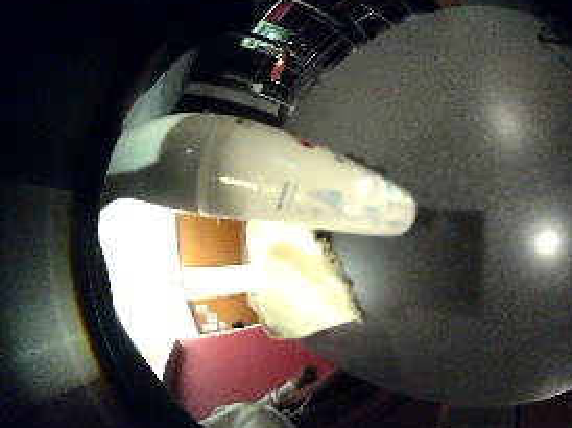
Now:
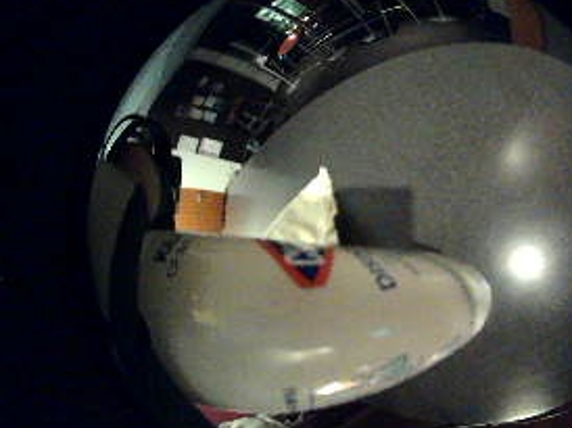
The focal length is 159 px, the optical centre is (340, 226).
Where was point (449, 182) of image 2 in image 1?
[373, 153]
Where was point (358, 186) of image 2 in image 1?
hidden
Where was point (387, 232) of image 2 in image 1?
hidden
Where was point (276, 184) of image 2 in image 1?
hidden
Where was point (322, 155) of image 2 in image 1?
hidden
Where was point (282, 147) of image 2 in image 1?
hidden
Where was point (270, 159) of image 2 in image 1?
hidden
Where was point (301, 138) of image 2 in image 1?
hidden
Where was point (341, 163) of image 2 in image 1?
hidden
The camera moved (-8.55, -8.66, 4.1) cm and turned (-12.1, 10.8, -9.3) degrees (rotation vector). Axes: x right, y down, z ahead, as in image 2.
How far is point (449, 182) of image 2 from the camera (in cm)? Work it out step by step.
Match in image 1: (373, 153)
Lens distortion: too large to triangulate
Estimated depth ≈ 13.8 cm
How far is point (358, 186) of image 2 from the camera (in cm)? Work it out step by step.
Match in image 1: hidden, so can't triangulate
Estimated depth ≈ 20.3 cm
